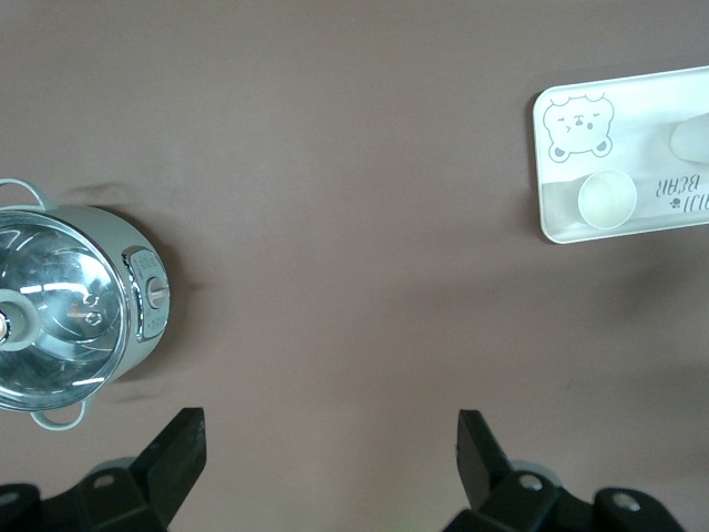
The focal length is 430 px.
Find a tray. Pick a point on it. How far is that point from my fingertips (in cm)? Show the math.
Where the fingertips would meet: at (331, 433), depth ≈ 16.4 cm
Tray: at (612, 128), depth ≈ 61.3 cm
Forward = object depth - fingertip depth = 61.3 - 16.4 = 44.9 cm
Right of the fingertips ≈ 37.6 cm
Down from the fingertips ≈ -26.8 cm
Distance = sqrt(forward^2 + right^2 + down^2) = sqrt(44.9^2 + 37.6^2 + (-26.8)^2) = 64.4 cm
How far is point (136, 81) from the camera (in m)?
0.590
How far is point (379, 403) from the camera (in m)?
0.666
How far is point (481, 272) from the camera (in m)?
0.640
